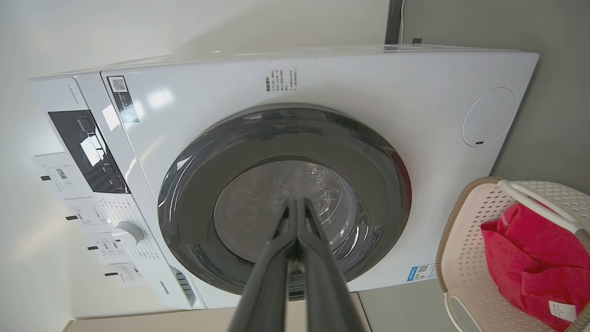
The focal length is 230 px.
Q1. Depth check: which is nearer the camera, the red garment seen at (537, 257) or the white dial seen at (127, 234)?
A1. the red garment

Q2. I'd like to know the width of the white dial seen at (127, 234).
A2. about 0.055m

Q3. What is the distance between the camera and the handle seen at (447, 295)?
A3. about 0.487m

